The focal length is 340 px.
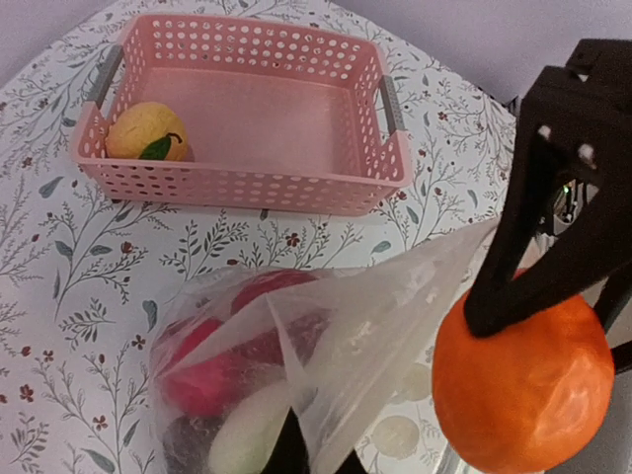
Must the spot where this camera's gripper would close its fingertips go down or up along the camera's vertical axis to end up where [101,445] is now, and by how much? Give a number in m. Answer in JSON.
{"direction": "down", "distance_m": 0.130}

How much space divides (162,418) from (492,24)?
28.85 inches

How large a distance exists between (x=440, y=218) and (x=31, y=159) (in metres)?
0.484

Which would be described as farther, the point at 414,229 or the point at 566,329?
the point at 414,229

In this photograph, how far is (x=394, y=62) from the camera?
483 millimetres

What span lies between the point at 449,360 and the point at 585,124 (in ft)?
0.262

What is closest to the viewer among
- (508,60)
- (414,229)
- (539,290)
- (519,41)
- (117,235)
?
(539,290)

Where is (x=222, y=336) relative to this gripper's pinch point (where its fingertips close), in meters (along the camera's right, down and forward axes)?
(-0.056, 0.012, 0.101)

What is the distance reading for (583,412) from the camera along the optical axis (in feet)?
0.222

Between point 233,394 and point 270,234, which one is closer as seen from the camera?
point 233,394

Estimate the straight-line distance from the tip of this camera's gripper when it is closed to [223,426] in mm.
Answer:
113

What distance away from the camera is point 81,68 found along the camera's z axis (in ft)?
1.110

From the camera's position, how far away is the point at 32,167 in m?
0.277

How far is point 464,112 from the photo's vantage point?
19.03 inches

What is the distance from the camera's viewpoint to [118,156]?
0.250 metres

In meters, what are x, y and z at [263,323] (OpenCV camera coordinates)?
(-0.030, 0.055, 0.197)

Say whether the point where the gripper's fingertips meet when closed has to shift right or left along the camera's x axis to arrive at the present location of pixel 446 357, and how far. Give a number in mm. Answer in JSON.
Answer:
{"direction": "right", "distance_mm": 42}

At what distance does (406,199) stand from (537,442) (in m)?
0.329

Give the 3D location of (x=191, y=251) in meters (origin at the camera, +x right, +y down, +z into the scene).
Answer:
(-0.112, 0.017, 0.296)

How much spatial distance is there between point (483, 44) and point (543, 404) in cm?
65.6

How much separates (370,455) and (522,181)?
0.932ft

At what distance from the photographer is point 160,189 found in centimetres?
27.3

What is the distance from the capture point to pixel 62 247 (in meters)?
0.261

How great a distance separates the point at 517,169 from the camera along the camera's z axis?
8.9 cm

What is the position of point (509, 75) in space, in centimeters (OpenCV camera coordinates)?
(39.1, -31.3, 54.4)

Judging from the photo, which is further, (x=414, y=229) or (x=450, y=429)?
(x=414, y=229)

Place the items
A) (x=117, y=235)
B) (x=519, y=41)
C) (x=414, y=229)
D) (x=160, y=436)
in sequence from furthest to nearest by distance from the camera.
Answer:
(x=519, y=41) → (x=414, y=229) → (x=117, y=235) → (x=160, y=436)
